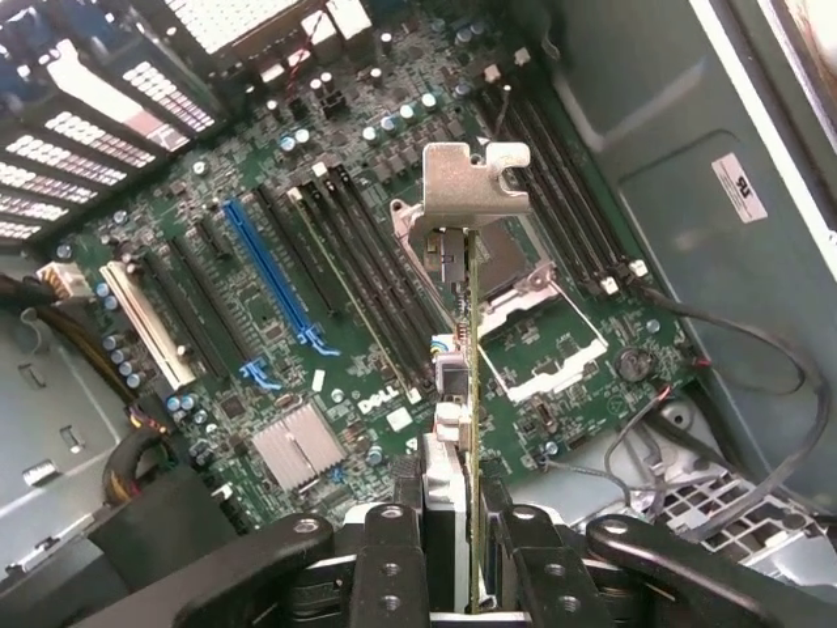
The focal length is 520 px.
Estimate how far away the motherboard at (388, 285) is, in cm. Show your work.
Actual size: about 30.5 cm
Endpoints: (165, 405), (597, 174)
Apparent size = sqrt((597 - 165)^2 + (405 - 174)^2) = 490 px
Distance from the camera = focal length * actual size / apparent size = 520 * 30.5 / 490 = 32.4 cm
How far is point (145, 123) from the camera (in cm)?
26.4
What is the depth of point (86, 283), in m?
0.317
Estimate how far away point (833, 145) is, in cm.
17.2
